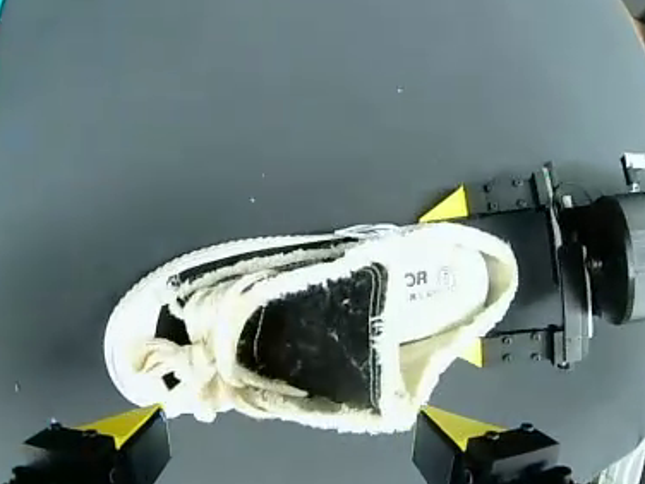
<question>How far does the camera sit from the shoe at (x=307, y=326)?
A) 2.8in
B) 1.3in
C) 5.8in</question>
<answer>C) 5.8in</answer>
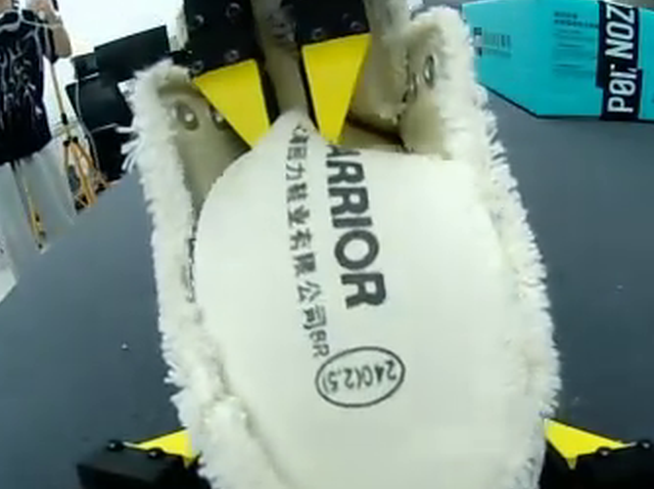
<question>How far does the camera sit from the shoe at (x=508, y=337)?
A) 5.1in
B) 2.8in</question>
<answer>B) 2.8in</answer>
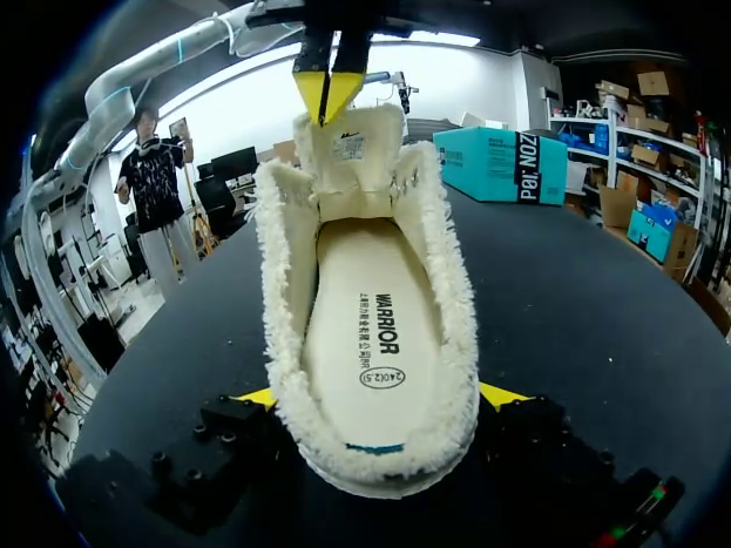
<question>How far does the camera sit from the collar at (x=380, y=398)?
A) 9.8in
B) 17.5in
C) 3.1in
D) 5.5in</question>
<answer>C) 3.1in</answer>
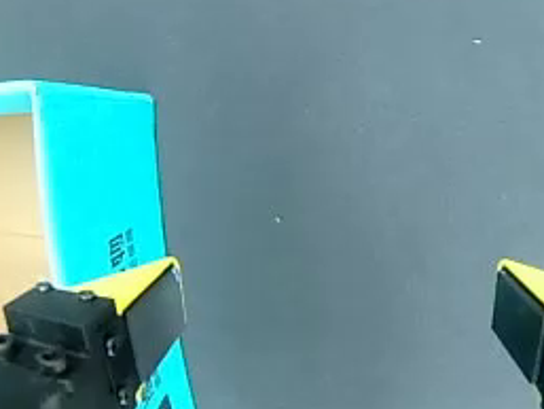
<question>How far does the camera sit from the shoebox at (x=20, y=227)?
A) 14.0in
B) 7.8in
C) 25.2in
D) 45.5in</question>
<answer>A) 14.0in</answer>
